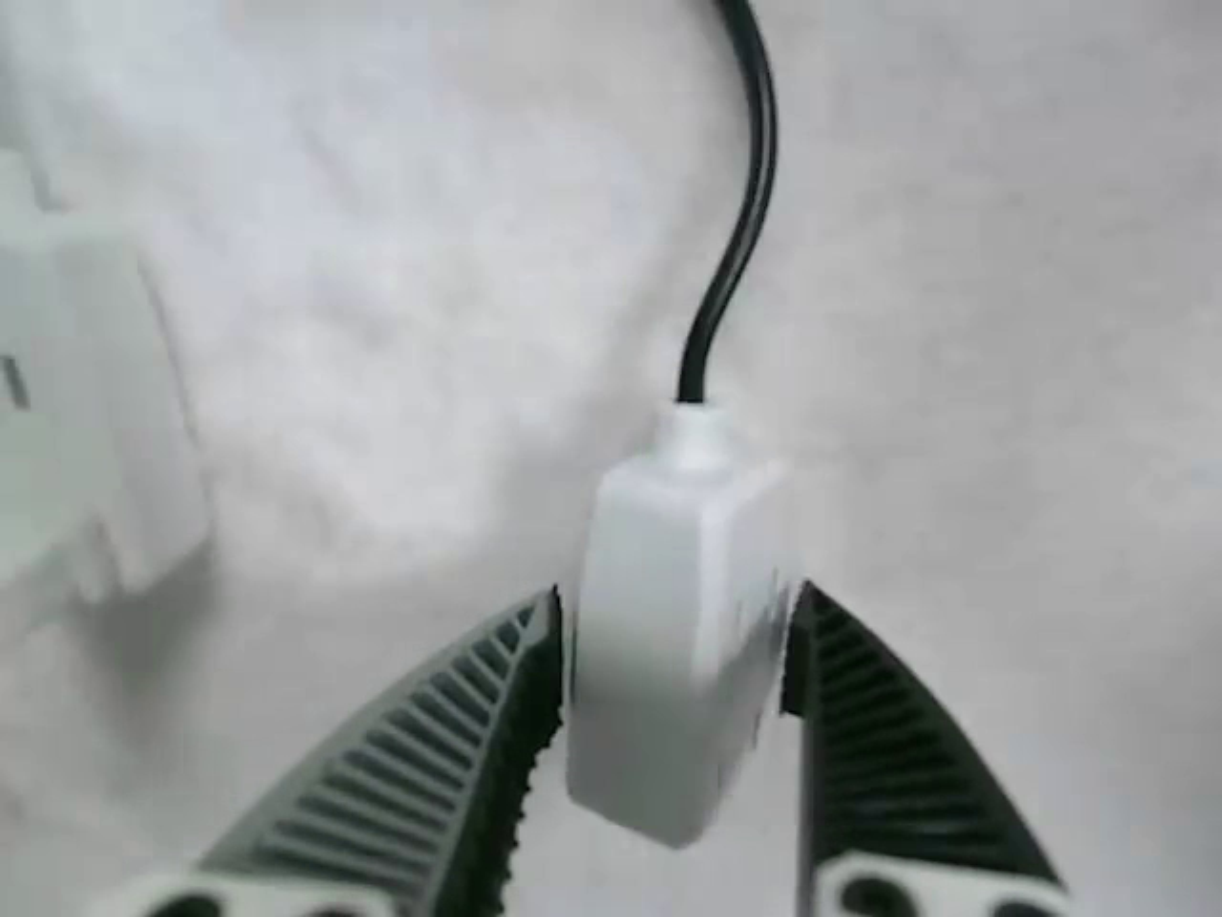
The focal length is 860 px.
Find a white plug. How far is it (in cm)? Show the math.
Pixel: (684, 602)
Edges: (641, 832), (721, 412)
Span in the image = sqrt((721 - 641)**2 + (832 - 412)**2) = 428 px
Actual span ~ 5.6 cm
Depth = focal length * actual span / span in the image = 860 * 5.6 / 428 = 11.3 cm
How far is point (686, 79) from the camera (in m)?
0.111
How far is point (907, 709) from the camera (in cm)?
9.9
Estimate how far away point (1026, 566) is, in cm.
13.3
